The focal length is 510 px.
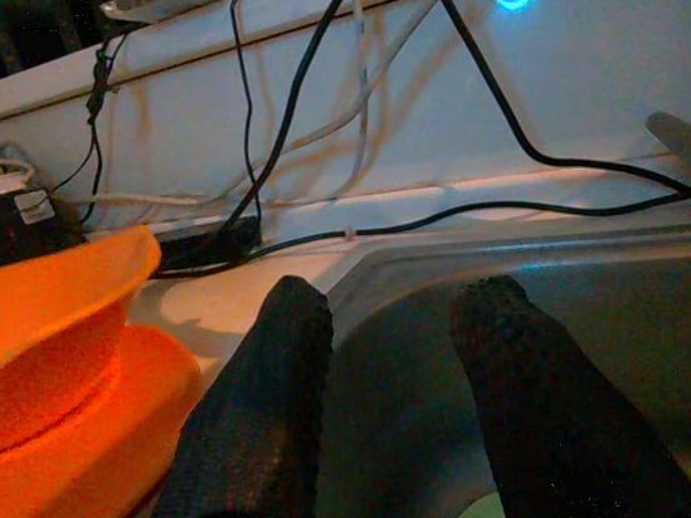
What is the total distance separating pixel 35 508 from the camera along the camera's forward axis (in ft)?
0.64

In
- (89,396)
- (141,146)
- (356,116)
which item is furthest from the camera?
(141,146)

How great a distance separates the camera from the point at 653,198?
37.6 cm

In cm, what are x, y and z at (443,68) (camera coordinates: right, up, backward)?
(8.1, 15.8, -41.2)

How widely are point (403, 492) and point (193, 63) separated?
0.44 m

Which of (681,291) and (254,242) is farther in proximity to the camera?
(254,242)

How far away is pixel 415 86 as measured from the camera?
426mm

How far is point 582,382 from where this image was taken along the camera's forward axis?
0.07 meters

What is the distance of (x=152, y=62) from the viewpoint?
0.51 metres

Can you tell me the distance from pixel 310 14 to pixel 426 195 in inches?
7.34

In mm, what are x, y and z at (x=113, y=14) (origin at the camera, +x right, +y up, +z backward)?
(-214, 226, -463)

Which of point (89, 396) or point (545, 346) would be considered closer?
point (545, 346)

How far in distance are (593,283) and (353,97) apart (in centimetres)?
25.5

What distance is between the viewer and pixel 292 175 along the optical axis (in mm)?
507

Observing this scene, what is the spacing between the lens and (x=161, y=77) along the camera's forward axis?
0.53 metres

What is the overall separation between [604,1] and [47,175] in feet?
2.17

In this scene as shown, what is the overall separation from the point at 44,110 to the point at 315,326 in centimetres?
68.3

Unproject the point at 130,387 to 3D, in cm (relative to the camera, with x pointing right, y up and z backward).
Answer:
(-11.3, -6.8, -26.8)

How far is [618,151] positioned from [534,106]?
0.243 ft

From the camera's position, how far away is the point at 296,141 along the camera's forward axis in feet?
1.56

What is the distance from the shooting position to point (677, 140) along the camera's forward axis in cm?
30.4

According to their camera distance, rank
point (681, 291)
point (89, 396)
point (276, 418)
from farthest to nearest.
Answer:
1. point (681, 291)
2. point (89, 396)
3. point (276, 418)

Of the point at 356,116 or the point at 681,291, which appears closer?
the point at 681,291
